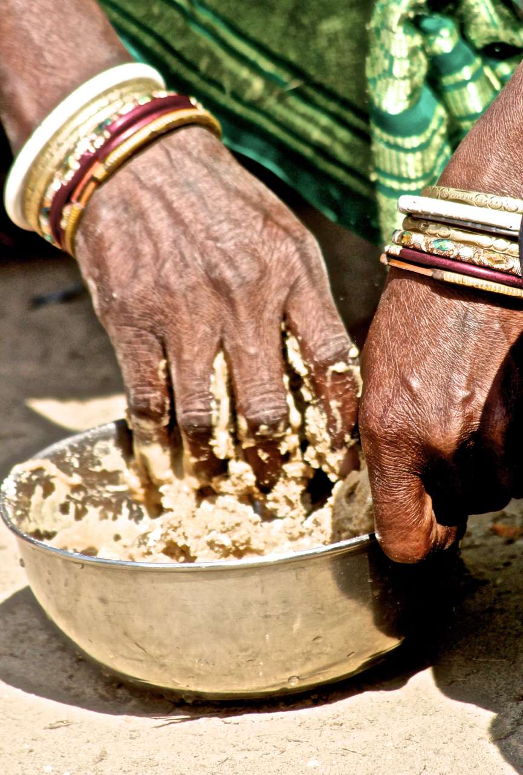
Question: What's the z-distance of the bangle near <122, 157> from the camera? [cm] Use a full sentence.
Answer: From the viewpoint of this photo, the bangle near <122, 157> is 48 cm away.

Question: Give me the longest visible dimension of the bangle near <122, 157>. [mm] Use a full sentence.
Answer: The actual length of the bangle near <122, 157> is close to 65 mm.

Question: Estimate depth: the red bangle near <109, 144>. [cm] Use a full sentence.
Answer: Seen from the camera, the red bangle near <109, 144> lies at a depth of 48 cm.

